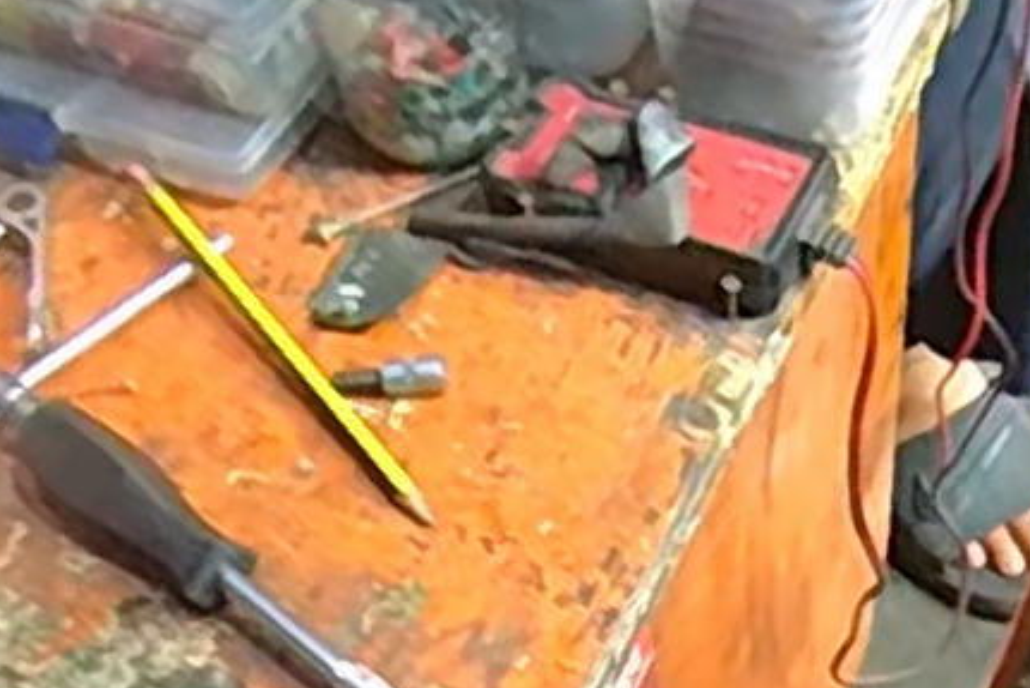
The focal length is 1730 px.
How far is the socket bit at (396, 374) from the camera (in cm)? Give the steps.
Opposite edges: (335, 387), (448, 373)
Real span ≈ 3.6 cm
Span in pixels = √((448 - 335)² + (387 - 373)²) = 114 px
Distance = focal length · real span / span in pixels = 1730 · 3.6 / 114 = 54.6 cm
